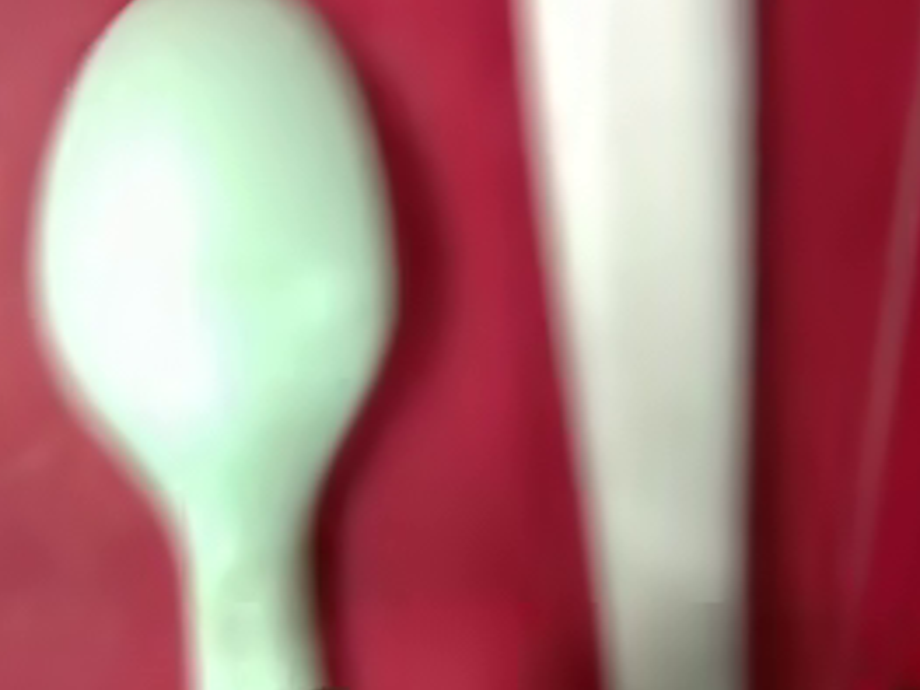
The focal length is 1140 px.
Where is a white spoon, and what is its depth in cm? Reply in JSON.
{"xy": [215, 281], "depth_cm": 11.2}
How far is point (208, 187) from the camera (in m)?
0.111
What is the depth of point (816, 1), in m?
0.120
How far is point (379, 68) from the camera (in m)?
0.119
